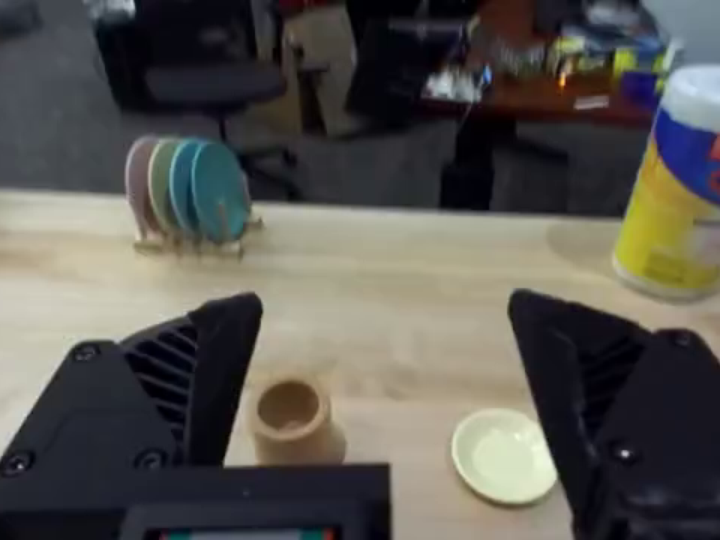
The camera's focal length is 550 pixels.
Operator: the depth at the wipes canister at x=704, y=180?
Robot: 18.9 inches
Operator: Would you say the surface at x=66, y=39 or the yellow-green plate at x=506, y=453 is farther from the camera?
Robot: the surface at x=66, y=39
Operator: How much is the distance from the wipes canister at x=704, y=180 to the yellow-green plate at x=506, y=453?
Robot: 12.0 inches
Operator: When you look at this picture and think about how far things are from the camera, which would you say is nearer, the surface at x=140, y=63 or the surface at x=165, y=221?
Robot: the surface at x=165, y=221
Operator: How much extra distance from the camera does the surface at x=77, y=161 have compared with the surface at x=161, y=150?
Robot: 90.1 inches
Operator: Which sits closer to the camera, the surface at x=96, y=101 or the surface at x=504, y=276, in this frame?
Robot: the surface at x=504, y=276
